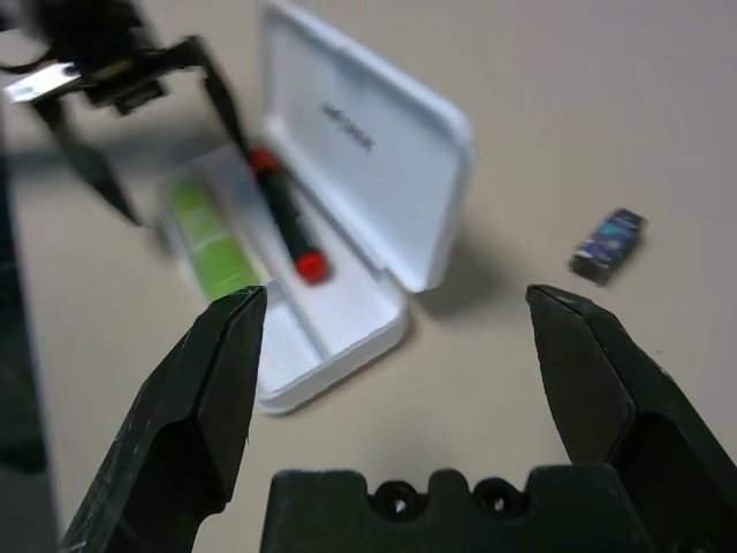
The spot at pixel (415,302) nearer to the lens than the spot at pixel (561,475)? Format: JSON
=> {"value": false}
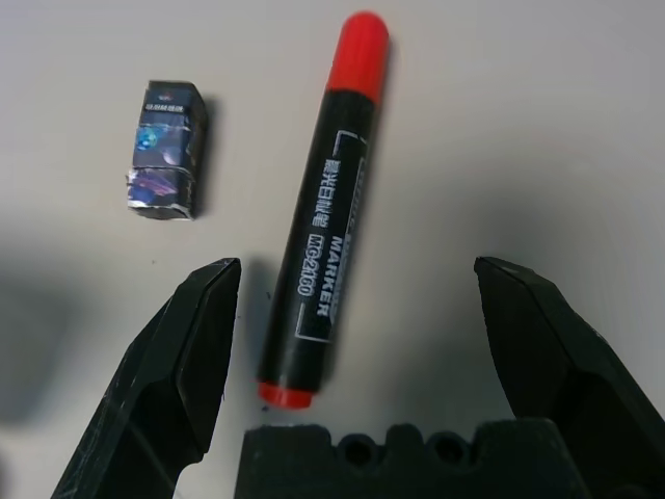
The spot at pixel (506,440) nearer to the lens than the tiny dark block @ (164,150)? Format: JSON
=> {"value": true}
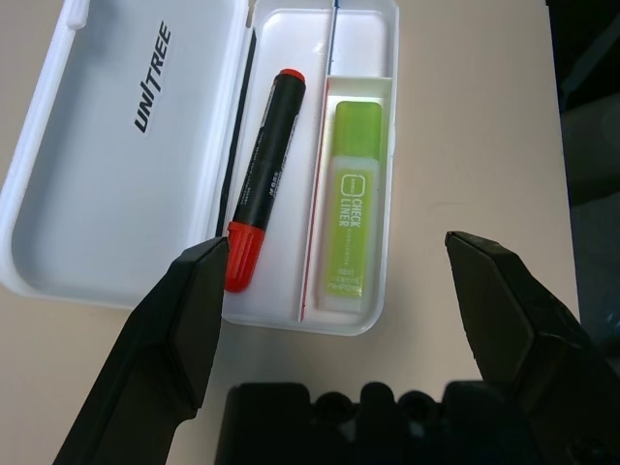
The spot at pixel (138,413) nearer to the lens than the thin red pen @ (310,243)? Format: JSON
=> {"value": true}
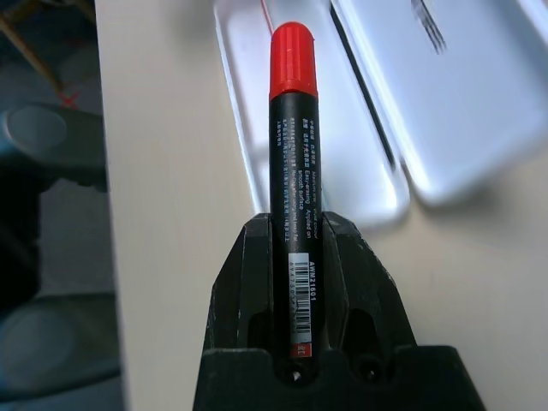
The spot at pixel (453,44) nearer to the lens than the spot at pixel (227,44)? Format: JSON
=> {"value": true}
